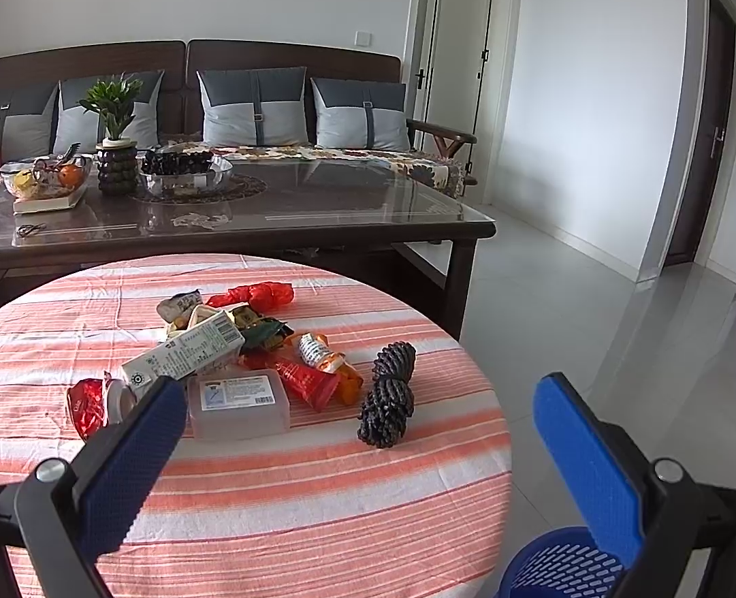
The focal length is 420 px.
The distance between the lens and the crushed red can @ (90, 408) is 283mm.
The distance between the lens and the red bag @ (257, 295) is 534mm.
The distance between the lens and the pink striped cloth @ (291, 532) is 275mm.
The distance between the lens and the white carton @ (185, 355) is 354mm.
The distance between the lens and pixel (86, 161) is 783mm.
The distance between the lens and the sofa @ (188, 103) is 1916mm.
